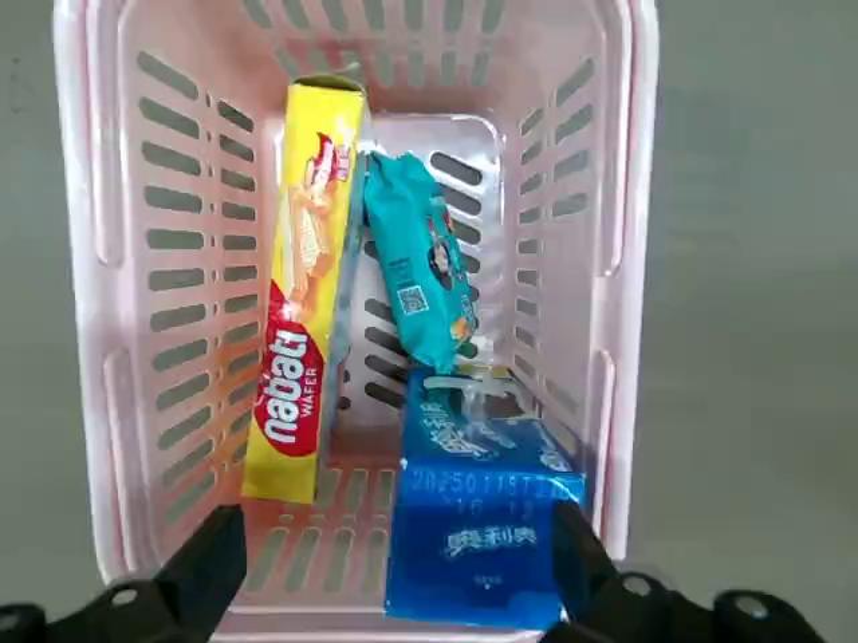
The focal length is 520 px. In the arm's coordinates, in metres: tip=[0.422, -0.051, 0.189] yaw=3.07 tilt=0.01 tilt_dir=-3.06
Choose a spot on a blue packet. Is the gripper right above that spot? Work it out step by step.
Blue packet: pixel (483, 515)
Going straight down, the gripper lands at: (403, 493)
Gap right in the picture ≈ 0.026 m
Gap up in the picture ≈ -0.006 m
Picture right, in the arm's axes = (cos(yaw), sin(yaw)) = (cos(3.07), sin(3.07)) = (-0.997, 0.072)
Picture up, in the arm's axes = (-sin(yaw), cos(yaw)) = (-0.072, -0.997)
Move = gap right × picture right + gap up × picture up = 0.026 × (-0.997, 0.072) + (-0.006) × (-0.072, -0.997) = (-0.025, 0.008) m
New position = tip + move = (0.422, -0.051) + (-0.025, 0.008) = (0.397, -0.043) m
Distance to move = √((-0.025)² + 0.008²) = 0.026 m
Lined up (within 0.02 m)? 0.026 ≥ 0.02, so no
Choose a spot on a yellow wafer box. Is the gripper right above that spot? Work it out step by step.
Yellow wafer box: pixel (302, 348)
Going straight down, the gripper lands at: (403, 493)
Gap right in the picture ≈ -0.050 m
Gap up in the picture ≈ 0.035 m
Picture right, in the arm's axes = (cos(yaw), sin(yaw)) = (cos(3.07), sin(3.07)) = (-0.997, 0.072)
Picture up, in the arm's axes = (-sin(yaw), cos(yaw)) = (-0.072, -0.997)
Move = gap right × picture right + gap up × picture up = -0.050 × (-0.997, 0.072) + 0.035 × (-0.072, -0.997) = (0.047, -0.038) m
New position = tip + move = (0.422, -0.051) + (0.047, -0.038) = (0.469, -0.089) m
Distance to move = √(0.047² + (-0.038)²) = 0.060 m
Lined up (within 0.02 m)? 0.060 ≥ 0.02, so no
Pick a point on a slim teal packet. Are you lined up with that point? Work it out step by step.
Slim teal packet: pixel (418, 261)
Going straight down, the gripper lands at: (403, 493)
Gap right in the picture ≈ 0.004 m
Gap up in the picture ≈ 0.073 m
Picture right, in the arm's axes = (cos(yaw), sin(yaw)) = (cos(3.07), sin(3.07)) = (-0.997, 0.072)
Picture up, in the arm's axes = (-sin(yaw), cos(yaw)) = (-0.072, -0.997)
Move = gap right × picture right + gap up × picture up = 0.004 × (-0.997, 0.072) + 0.073 × (-0.072, -0.997) = (-0.009, -0.072) m
New position = tip + move = (0.422, -0.051) + (-0.009, -0.072) = (0.413, -0.123) m
Distance to move = √((-0.009)² + (-0.072)²) = 0.073 m
Lined up (within 0.02 m)? 0.073 ≥ 0.02, so no
